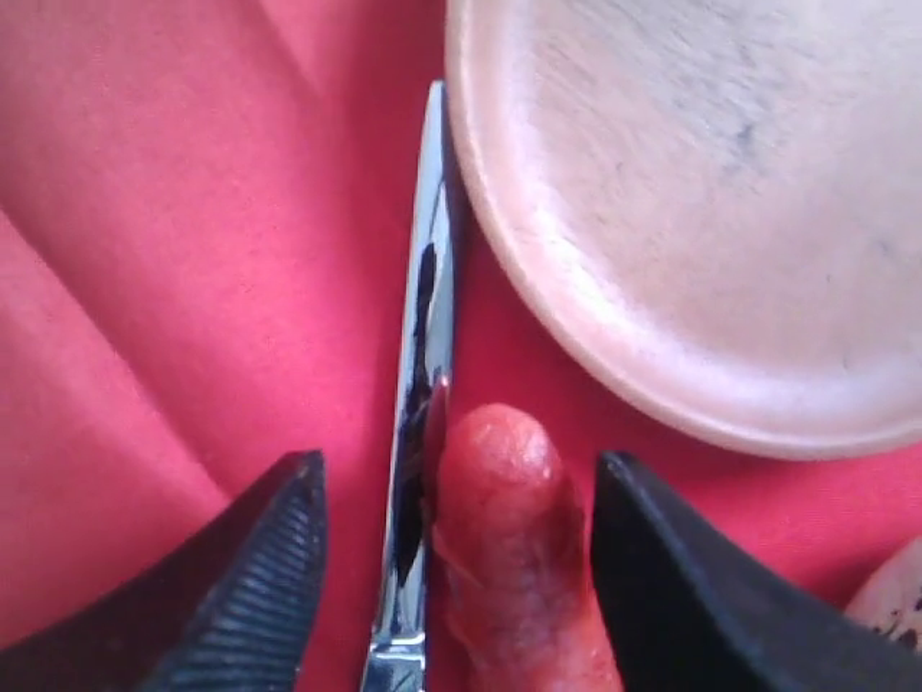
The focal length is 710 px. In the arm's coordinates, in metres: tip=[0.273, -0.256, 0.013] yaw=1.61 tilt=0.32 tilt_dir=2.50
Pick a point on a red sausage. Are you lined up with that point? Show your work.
Red sausage: at (507, 532)
Going straight down, the gripper lands at: (468, 503)
Error right in the image ≈ 0.006 m
Error up in the image ≈ -0.003 m
Image right, in the arm's axes = (cos(yaw), sin(yaw)) = (cos(1.61), sin(1.61)) = (-0.039, 0.999)
Image up, in the arm's axes = (-sin(yaw), cos(yaw)) = (-0.999, -0.039)
Move = error right × image right + error up × image up = 0.006 × (-0.039, 0.999) + (-0.003) × (-0.999, -0.039) = (0.003, 0.006) m
New position = tip + move = (0.273, -0.256) + (0.003, 0.006) = (0.276, -0.250) m
Length of the move = √(0.003² + 0.006²) = 0.007 m
Lined up (within 0.02 m)? 0.007 < 0.02, so yes
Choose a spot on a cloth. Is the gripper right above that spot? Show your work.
Cloth: at (209, 154)
Going straight down, the gripper lands at: (468, 503)
Error right in the image ≈ -0.042 m
Error up in the image ≈ 0.060 m
Image right, in the arm's axes = (cos(yaw), sin(yaw)) = (cos(1.61), sin(1.61)) = (-0.039, 0.999)
Image up, in the arm's axes = (-sin(yaw), cos(yaw)) = (-0.999, -0.039)
Move = error right × image right + error up × image up = -0.042 × (-0.039, 0.999) + 0.060 × (-0.999, -0.039) = (-0.058, -0.044) m
New position = tip + move = (0.273, -0.256) + (-0.058, -0.044) = (0.215, -0.300) m
Length of the move = √((-0.058)² + (-0.044)²) = 0.073 m
Lined up (within 0.02 m)? 0.073 ≥ 0.02, so no
